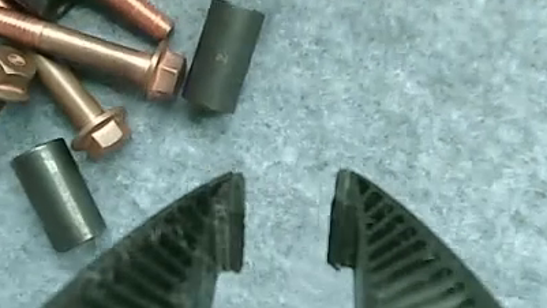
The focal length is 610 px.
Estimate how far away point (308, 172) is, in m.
0.203
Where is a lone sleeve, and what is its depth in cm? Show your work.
Location: (224, 56)
Edges: (196, 51), (248, 68)
Apparent size = √((248 - 196)² + (68 - 51)²) = 55 px
True size ≈ 1.7 cm
Distance from the camera = focal length × true size / apparent size = 610 × 1.7 / 55 = 18.9 cm
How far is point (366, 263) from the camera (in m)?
0.099
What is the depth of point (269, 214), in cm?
20.4
